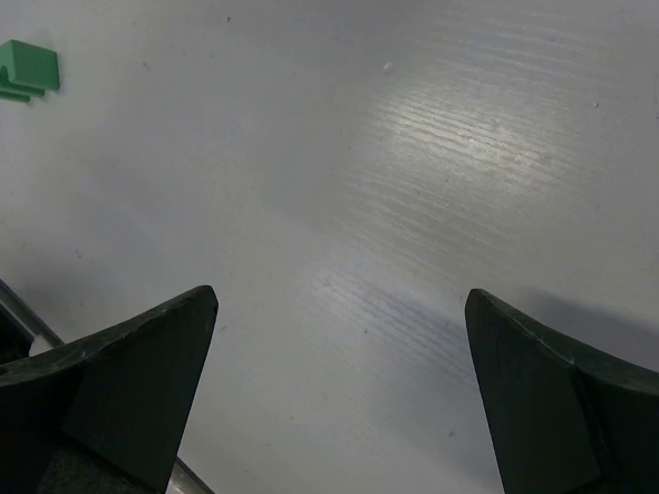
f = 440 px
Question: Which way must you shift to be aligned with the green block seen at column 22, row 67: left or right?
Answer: left

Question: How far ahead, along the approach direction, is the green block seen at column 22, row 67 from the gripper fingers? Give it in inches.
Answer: 9 in

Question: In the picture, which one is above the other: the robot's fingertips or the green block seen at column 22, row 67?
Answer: the green block seen at column 22, row 67

